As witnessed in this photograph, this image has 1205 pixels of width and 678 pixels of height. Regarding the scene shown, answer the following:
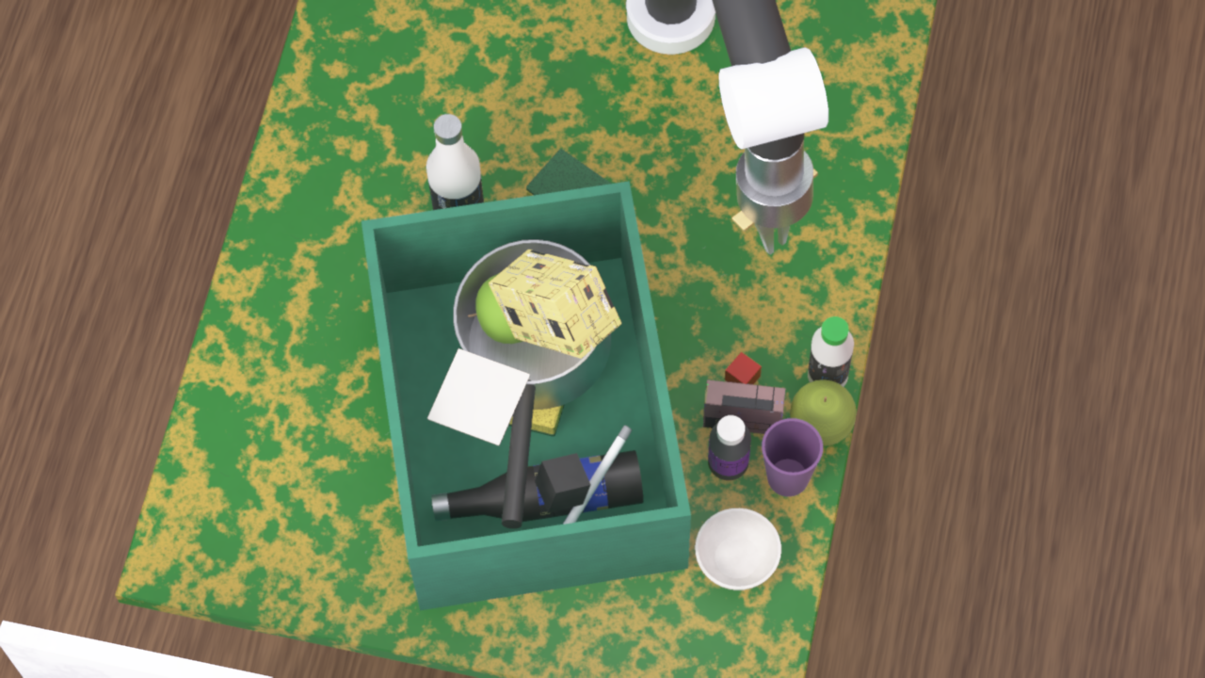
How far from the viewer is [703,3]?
3.213m

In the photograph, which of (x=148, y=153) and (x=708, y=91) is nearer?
(x=708, y=91)

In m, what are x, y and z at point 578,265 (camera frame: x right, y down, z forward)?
(-0.026, -0.080, 2.876)

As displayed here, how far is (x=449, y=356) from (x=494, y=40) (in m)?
0.421

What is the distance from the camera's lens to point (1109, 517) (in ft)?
12.806

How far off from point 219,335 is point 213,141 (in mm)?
1152

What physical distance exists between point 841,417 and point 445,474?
44.8 centimetres

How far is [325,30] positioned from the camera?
10.644ft

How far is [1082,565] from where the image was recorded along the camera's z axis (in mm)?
3873

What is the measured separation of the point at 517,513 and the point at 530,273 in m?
0.266

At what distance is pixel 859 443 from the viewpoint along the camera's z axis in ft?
12.980

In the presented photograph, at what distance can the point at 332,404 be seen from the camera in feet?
9.982

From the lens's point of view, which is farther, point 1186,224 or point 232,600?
point 1186,224

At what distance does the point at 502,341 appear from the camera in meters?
2.985

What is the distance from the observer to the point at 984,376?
3.998 m

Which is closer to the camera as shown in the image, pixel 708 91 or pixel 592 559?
pixel 592 559

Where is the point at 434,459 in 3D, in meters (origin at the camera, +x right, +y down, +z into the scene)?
(-0.190, 0.135, 3.010)
